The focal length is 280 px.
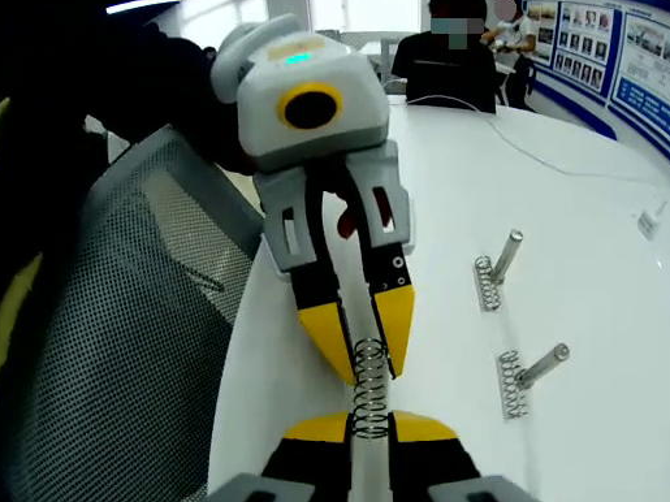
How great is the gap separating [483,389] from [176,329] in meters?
0.257

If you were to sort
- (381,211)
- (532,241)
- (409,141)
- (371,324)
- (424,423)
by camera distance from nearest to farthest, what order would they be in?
1. (424,423)
2. (381,211)
3. (371,324)
4. (532,241)
5. (409,141)

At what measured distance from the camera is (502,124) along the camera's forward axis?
0.490 meters

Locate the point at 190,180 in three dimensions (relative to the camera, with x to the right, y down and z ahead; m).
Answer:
(-0.148, -0.075, 0.246)

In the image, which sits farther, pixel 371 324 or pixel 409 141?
pixel 409 141

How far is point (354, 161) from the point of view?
148mm

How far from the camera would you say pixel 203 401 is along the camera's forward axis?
0.210m

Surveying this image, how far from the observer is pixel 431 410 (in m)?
0.156

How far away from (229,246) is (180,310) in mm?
96

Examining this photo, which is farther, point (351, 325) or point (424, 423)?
point (351, 325)

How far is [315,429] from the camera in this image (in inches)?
3.08

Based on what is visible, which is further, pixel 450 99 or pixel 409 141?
pixel 450 99

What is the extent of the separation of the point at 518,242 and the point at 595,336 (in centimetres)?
13.0

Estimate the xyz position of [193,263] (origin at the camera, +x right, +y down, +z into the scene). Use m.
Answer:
(-0.140, 0.008, 0.245)

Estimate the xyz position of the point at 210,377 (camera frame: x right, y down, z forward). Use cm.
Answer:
(-12.5, 11.7, 22.6)

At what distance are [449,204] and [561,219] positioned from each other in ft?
0.528

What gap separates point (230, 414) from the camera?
0.174 metres

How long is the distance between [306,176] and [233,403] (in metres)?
0.173

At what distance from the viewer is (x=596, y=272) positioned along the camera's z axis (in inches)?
8.06

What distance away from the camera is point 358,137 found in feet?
0.447

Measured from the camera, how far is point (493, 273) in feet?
0.707

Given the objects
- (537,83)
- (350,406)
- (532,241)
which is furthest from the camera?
(537,83)

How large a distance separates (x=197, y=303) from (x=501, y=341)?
0.898 ft
